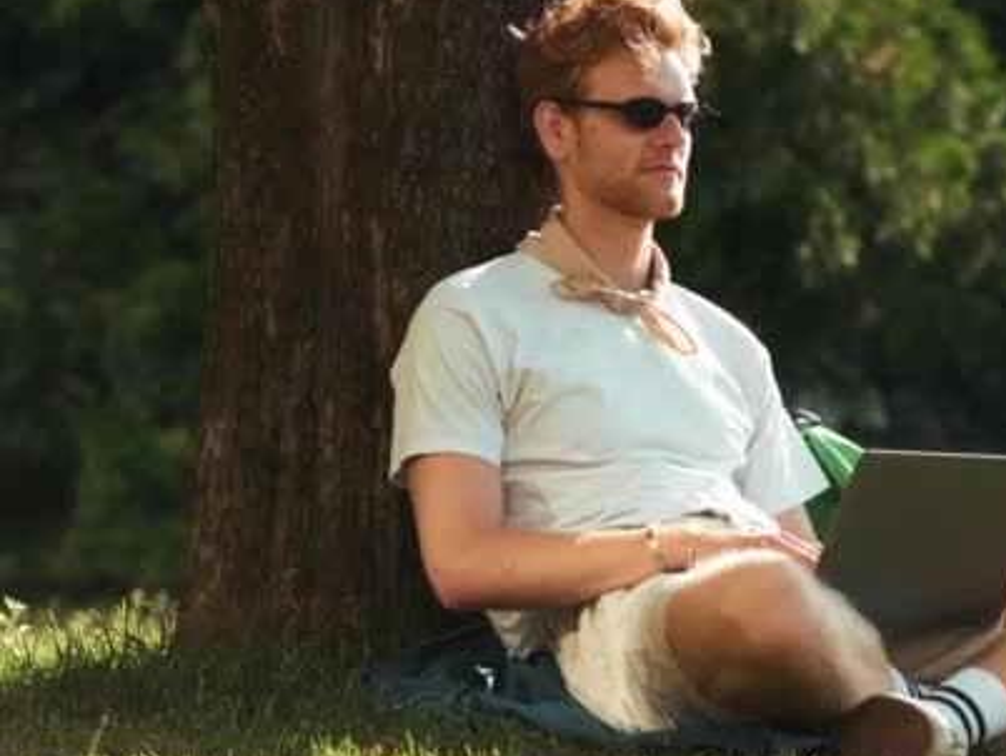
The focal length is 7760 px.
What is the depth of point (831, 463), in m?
16.141
